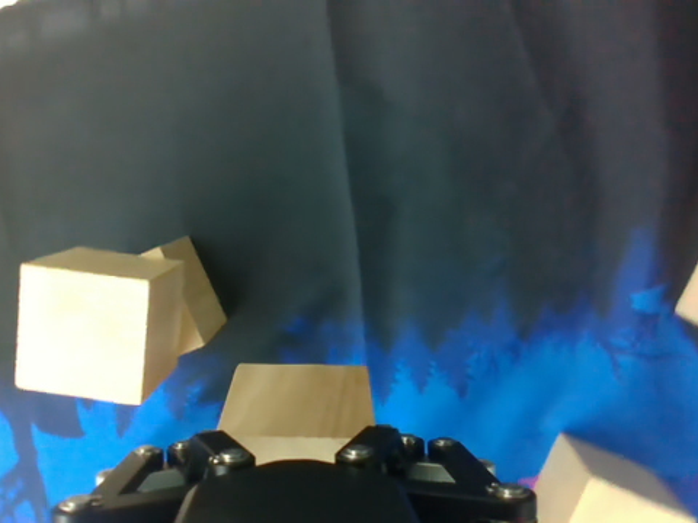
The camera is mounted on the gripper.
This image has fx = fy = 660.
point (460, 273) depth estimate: 16 in
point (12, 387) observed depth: 16 in
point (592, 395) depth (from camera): 16 in
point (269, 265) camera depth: 16 in
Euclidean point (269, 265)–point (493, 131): 6 in
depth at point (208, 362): 16 in
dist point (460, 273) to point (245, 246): 5 in
